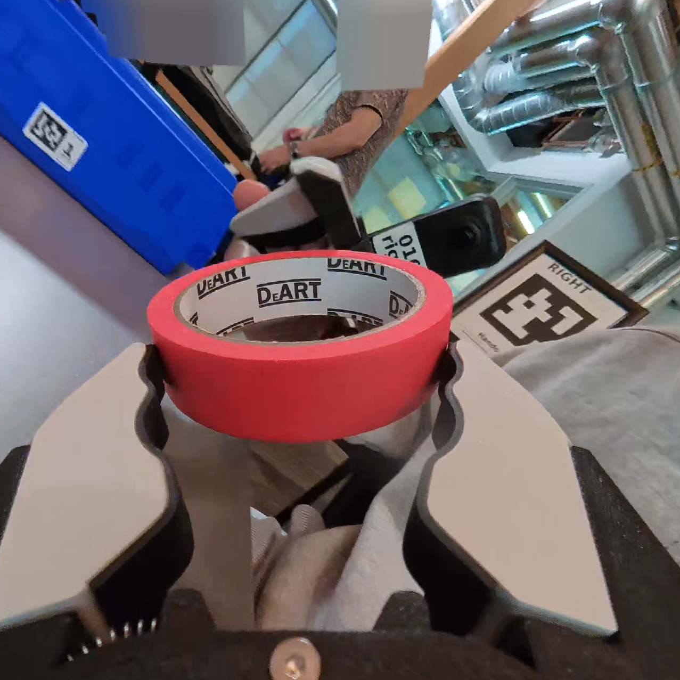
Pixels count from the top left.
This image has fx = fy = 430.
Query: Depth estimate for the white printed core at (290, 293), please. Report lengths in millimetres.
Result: approx. 179 millimetres
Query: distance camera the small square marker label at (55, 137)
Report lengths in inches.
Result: approx. 13.4 inches
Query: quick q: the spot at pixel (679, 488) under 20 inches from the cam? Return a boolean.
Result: true
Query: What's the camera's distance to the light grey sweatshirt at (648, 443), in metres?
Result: approx. 0.257 metres
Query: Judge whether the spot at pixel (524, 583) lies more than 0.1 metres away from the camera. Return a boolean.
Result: false
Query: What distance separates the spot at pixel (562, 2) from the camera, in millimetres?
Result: approx. 2499 millimetres
